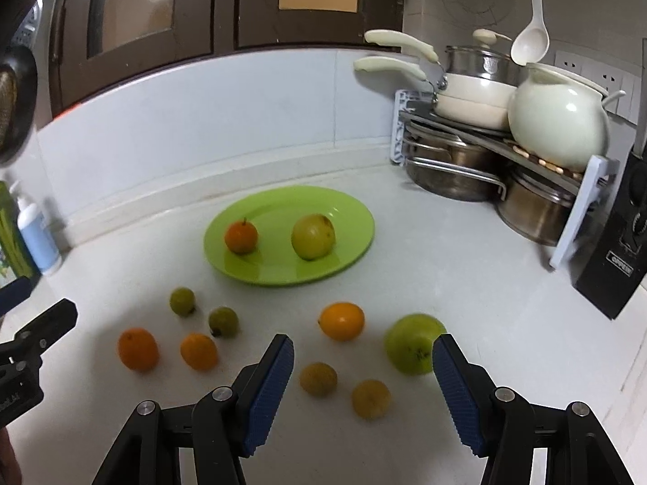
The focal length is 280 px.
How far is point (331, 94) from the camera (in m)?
0.45
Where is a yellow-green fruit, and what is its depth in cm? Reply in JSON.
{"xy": [312, 236], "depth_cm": 28.8}
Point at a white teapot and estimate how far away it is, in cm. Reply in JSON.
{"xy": [559, 119], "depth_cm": 23.9}
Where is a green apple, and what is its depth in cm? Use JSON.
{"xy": [411, 344], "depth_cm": 19.3}
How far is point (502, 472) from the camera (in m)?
0.04
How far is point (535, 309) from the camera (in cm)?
27.2
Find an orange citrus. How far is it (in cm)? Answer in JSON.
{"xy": [342, 321], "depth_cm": 22.4}
